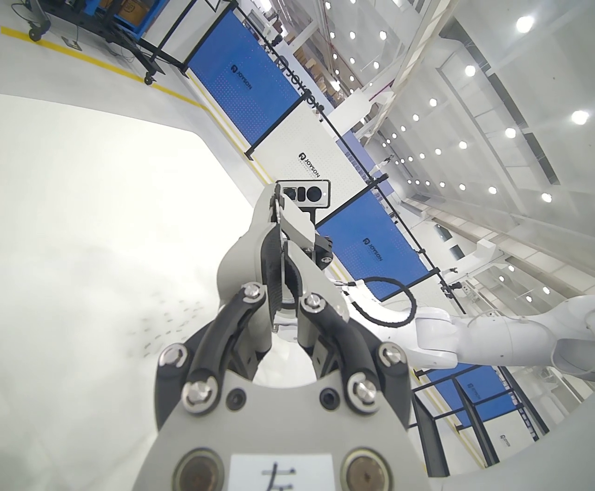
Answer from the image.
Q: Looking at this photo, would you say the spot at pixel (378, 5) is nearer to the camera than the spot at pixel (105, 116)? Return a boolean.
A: False
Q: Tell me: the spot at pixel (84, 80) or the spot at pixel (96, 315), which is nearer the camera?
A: spot at pixel (96, 315)
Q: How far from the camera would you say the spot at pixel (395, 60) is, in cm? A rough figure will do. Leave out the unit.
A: 456
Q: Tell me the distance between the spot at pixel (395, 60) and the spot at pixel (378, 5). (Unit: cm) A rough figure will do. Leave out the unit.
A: 108
